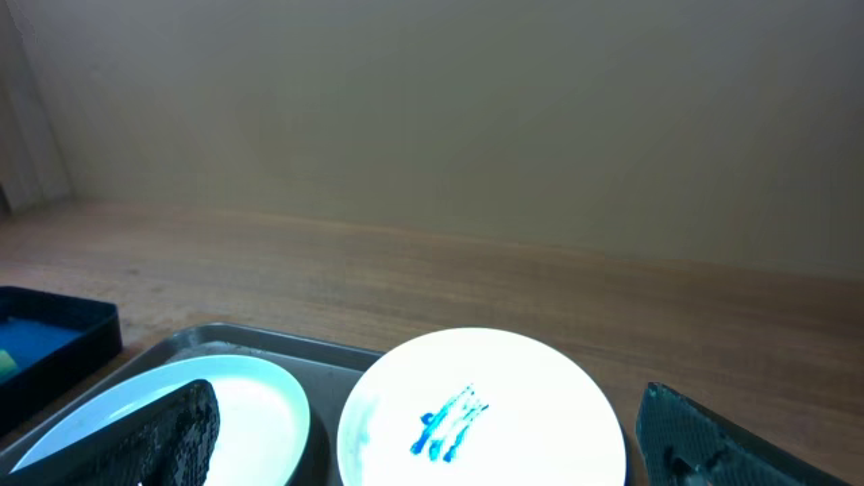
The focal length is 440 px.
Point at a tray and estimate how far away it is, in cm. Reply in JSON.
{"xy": [328, 365], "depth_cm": 39.1}
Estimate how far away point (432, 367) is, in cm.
35.1
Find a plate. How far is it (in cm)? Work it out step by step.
Location: (475, 411)
Endpoints: (346, 407), (610, 407)
Apparent span = 610 - 346 = 264 px
True span ~ 18.4 cm
Depth = focal length * true span / apparent span = 440 * 18.4 / 264 = 30.7 cm
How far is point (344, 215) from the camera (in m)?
0.71
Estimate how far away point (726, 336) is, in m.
0.42
